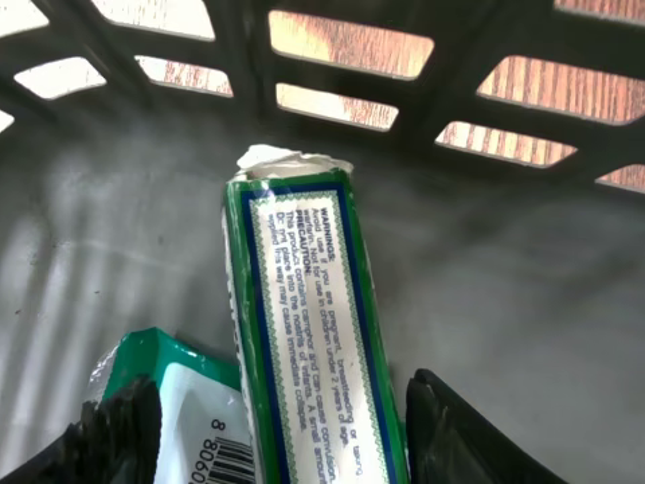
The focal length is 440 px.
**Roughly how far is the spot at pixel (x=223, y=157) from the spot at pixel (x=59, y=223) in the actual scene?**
Approximately 4.9 centimetres.

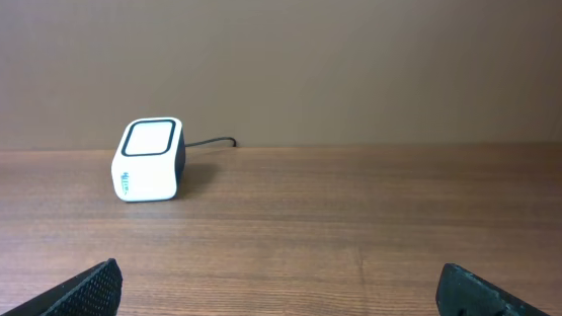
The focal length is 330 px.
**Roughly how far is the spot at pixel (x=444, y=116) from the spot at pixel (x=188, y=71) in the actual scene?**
Approximately 46.8 centimetres.

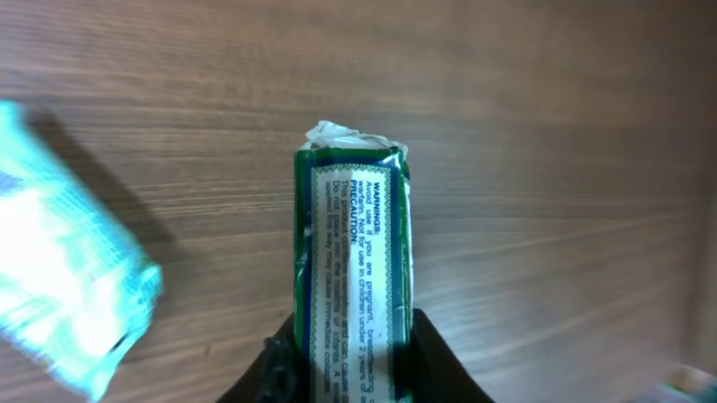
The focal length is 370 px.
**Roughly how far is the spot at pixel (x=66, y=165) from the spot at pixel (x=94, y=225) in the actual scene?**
Approximately 4.4 centimetres.

